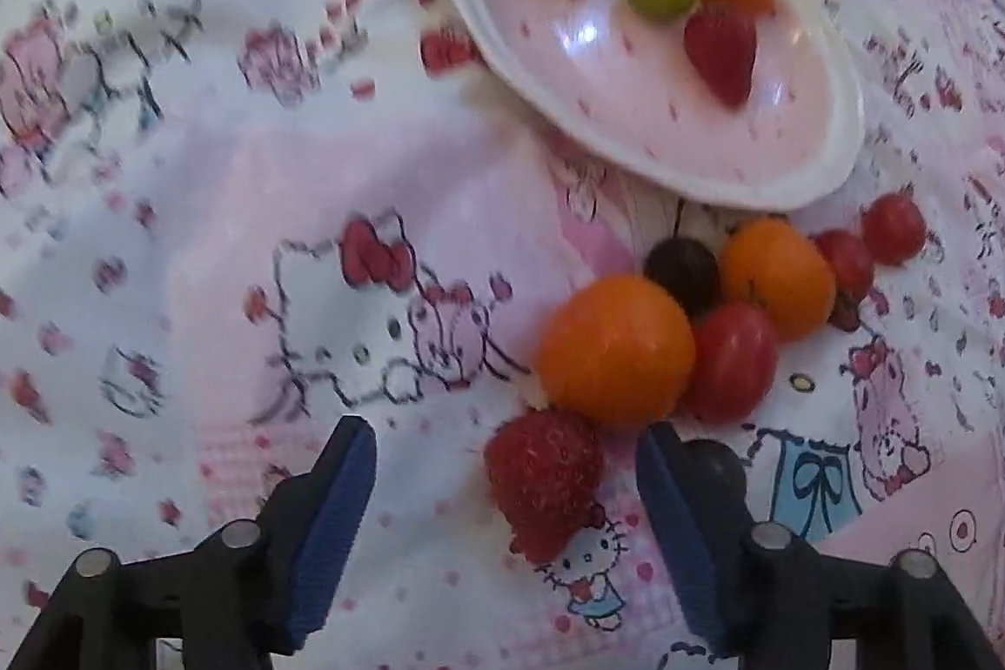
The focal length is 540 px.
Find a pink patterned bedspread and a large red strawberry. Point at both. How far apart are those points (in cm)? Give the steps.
Pink patterned bedspread: at (197, 184), depth ~ 13.3 cm
Large red strawberry: at (546, 463), depth ~ 12.4 cm
Offset in the image plane ~ 12.1 cm
Depth offset = 13.3 - 12.4 = 0.9 cm
Straight-line distance = sqrt(offset in the image plane**2 + depth offset**2) = sqrt(12.1**2 + 0.9**2) = 12.1 cm
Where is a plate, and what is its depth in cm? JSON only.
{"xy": [613, 77], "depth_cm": 20.0}
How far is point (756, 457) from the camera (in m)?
0.140
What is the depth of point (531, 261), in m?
0.161
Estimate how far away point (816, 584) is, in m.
0.060
